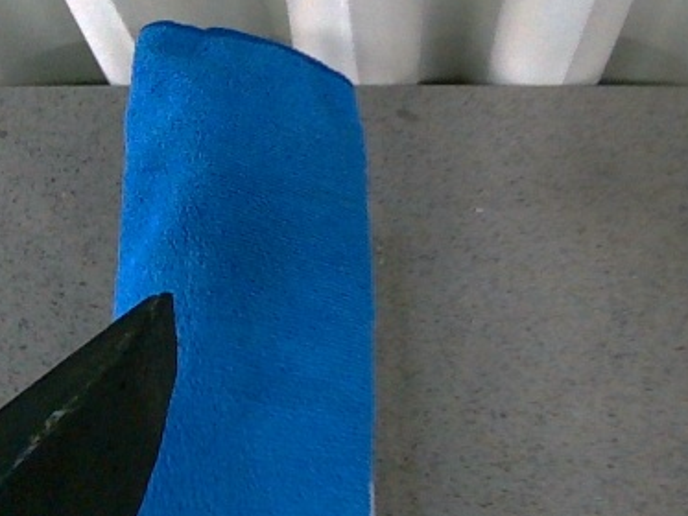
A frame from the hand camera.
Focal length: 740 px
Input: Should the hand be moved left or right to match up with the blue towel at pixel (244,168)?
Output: left
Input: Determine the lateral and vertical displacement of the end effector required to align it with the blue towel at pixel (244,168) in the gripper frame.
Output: left by 0.079 m, then down by 0.095 m
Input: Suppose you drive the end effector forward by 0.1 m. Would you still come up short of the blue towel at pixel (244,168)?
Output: yes
